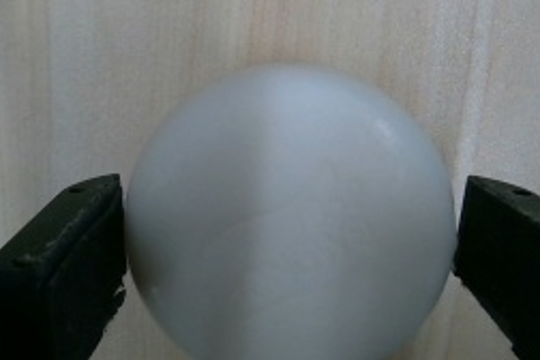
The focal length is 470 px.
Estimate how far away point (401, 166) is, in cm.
7.2
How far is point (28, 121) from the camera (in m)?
0.122
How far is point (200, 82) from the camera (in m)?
0.118
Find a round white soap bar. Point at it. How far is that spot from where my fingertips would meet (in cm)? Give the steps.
Where the fingertips would meet: pixel (290, 204), depth ≈ 11.4 cm
Round white soap bar: pixel (292, 226), depth ≈ 7.3 cm
Forward = object depth - fingertip depth = 7.3 - 11.4 = -4.1 cm
Right of the fingertips ≈ -0.3 cm
Down from the fingertips ≈ 0.1 cm
Distance = √(forward² + right² + down²) = √((-4.1)² + (-0.3)² + 0.1²) = 4.1 cm
